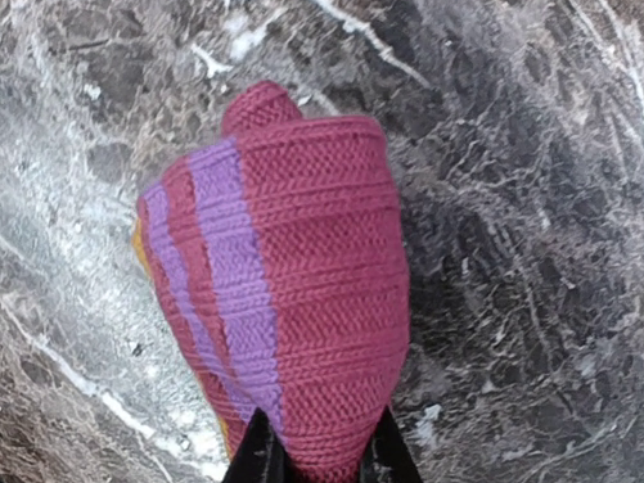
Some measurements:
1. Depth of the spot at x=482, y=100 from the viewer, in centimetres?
15.9
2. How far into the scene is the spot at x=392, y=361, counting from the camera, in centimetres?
7.2
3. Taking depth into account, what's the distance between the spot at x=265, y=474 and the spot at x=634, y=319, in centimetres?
19.1
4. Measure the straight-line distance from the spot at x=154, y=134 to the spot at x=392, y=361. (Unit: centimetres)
11.8
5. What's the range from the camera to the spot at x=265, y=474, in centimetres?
5.9
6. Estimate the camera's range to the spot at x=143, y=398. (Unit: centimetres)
14.5
